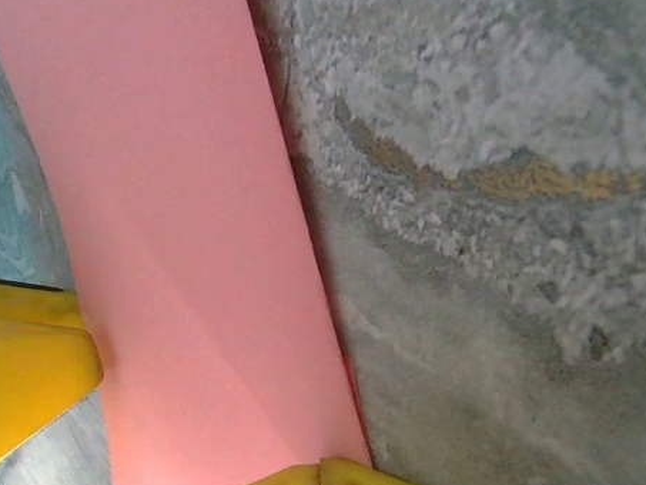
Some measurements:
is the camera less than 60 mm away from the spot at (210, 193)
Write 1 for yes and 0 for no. 0
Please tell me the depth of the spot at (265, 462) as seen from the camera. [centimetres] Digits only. 10.9
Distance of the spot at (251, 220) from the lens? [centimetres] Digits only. 9.4
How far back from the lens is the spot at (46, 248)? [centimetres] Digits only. 20.6
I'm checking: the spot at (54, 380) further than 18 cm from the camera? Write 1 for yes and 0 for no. 0
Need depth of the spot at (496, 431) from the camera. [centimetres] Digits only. 6.5
